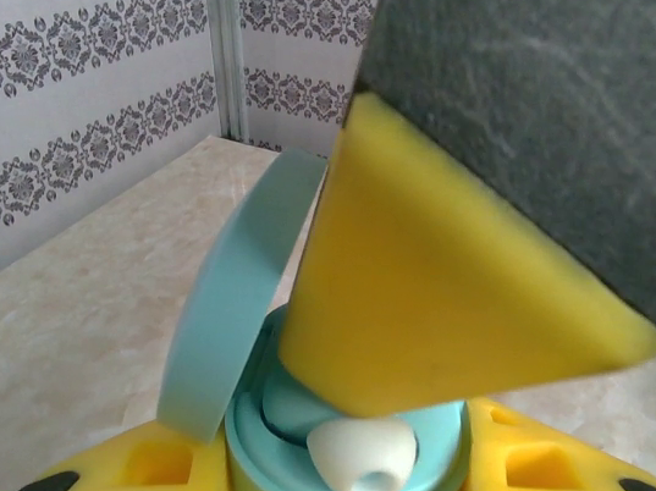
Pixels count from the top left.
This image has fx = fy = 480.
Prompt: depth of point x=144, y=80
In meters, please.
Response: Looks like 0.695 m.

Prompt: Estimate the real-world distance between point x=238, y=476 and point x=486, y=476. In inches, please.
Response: approx 1.3 in

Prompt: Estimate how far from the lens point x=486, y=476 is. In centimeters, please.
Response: Approximately 6.2 cm.

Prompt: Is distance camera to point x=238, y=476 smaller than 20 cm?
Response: Yes

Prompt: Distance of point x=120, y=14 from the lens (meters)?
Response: Looks like 0.629 m.

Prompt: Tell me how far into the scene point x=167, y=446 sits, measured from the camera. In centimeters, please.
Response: About 6.9 cm from the camera.

